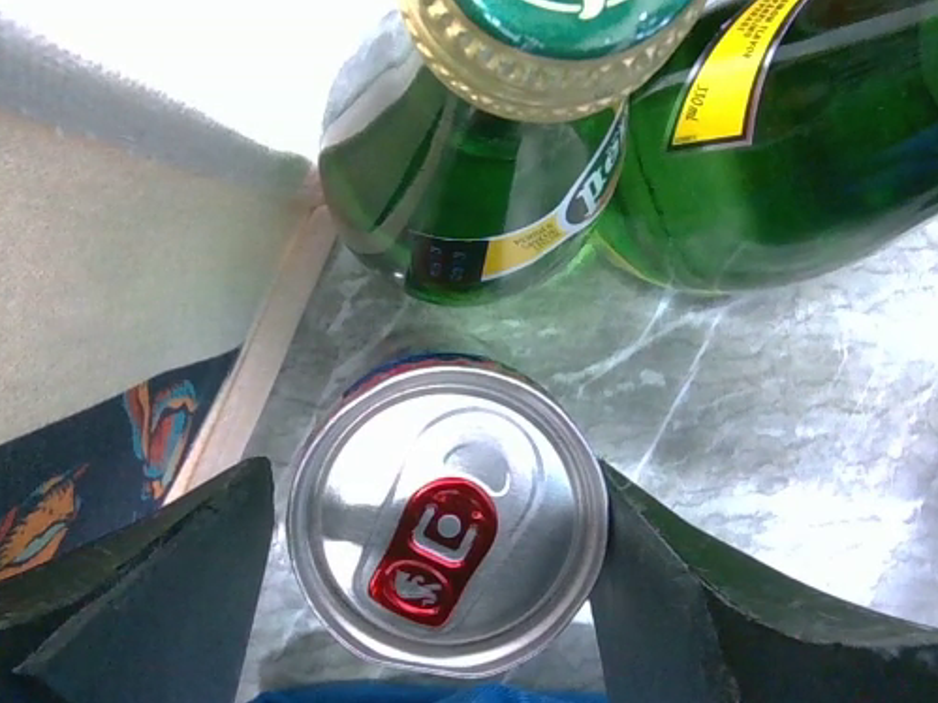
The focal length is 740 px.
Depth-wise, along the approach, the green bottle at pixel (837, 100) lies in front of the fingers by 26 millimeters.
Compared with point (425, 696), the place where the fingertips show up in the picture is higher.
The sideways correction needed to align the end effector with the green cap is 14 millimeters to the right.
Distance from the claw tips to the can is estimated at 31 millimeters.
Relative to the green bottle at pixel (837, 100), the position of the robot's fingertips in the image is lower.
